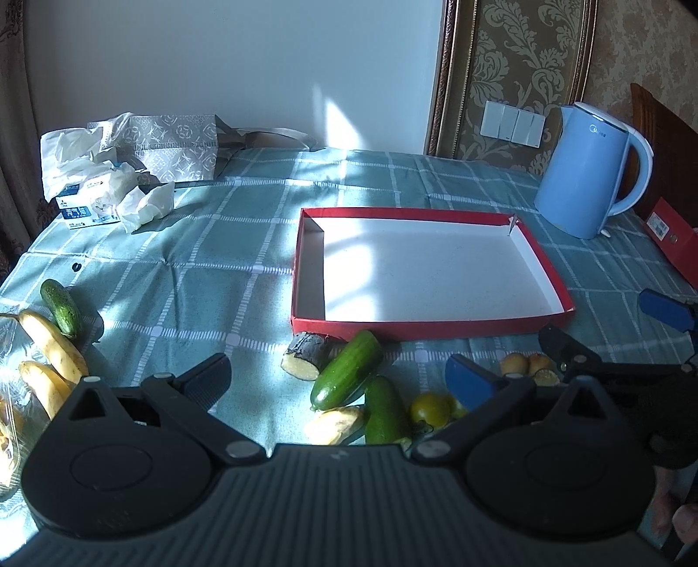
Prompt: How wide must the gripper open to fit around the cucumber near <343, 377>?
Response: 3.1 centimetres

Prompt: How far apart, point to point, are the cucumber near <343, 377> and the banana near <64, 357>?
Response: 27.0 centimetres

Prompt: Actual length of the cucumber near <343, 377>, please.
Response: 7.8 centimetres

